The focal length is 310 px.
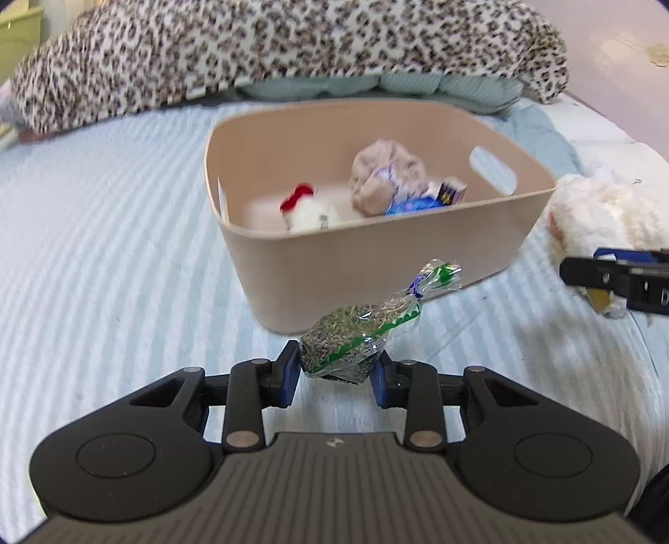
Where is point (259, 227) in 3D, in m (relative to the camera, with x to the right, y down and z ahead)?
(-0.082, -0.049, 0.326)

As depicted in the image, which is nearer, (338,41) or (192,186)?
(192,186)

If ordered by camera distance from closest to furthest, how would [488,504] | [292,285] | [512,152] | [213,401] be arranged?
[488,504] → [213,401] → [292,285] → [512,152]

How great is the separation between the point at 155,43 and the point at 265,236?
0.592 meters

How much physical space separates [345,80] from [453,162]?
35.9 cm

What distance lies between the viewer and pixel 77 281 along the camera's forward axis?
0.240 metres

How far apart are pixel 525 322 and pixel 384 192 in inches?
7.53

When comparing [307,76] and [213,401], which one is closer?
[213,401]

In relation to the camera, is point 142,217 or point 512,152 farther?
point 142,217

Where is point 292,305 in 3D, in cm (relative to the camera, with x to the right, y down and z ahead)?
(-2.8, 2.2, 20.4)

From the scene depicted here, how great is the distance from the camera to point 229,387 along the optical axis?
0.082 m

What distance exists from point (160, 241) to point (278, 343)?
17.1 cm

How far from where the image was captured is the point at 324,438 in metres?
0.061

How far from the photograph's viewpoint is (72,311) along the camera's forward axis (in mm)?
219

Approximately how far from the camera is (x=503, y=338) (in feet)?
0.813

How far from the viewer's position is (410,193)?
0.313m

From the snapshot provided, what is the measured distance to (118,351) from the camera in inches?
8.13

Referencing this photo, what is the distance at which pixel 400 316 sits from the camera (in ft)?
0.426

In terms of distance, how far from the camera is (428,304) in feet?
0.875

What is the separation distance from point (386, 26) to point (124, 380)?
0.669 m

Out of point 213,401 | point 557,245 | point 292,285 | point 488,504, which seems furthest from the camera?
point 557,245

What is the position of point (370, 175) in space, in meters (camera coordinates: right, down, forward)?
(0.036, -0.103, 0.318)
